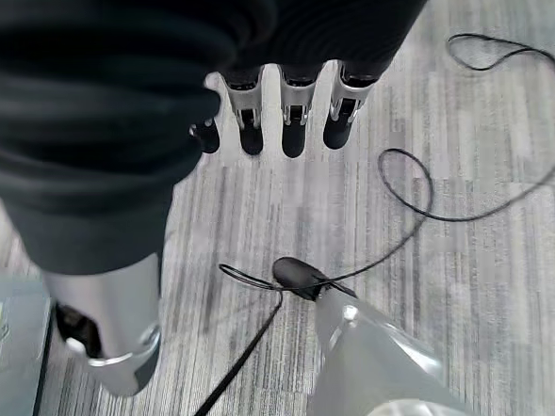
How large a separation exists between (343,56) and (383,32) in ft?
0.041

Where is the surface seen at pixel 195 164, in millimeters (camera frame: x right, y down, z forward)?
(-19, -10, 69)

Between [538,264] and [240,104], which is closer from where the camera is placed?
[240,104]

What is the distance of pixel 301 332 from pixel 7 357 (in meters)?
0.537

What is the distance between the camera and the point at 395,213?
64.8 cm

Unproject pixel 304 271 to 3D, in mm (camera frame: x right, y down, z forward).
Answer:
(57, 134, 622)

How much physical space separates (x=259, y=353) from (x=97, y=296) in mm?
600

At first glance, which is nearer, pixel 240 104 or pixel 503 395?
pixel 240 104

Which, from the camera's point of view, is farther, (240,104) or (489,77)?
(489,77)

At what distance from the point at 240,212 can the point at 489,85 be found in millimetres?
633

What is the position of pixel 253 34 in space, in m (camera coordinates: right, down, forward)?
(-0.005, -0.038, 0.067)

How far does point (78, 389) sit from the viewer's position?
60.0 centimetres

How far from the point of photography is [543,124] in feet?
2.212

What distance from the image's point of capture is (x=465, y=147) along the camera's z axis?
0.676m

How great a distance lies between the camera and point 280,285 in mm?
626

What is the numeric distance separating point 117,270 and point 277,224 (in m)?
0.596

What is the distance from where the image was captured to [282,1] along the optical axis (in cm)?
6.4

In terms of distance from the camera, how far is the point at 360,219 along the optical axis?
0.648 metres

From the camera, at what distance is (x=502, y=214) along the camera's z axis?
64.0 centimetres

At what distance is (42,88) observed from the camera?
4.0 cm

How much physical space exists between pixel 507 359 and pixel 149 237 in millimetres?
766
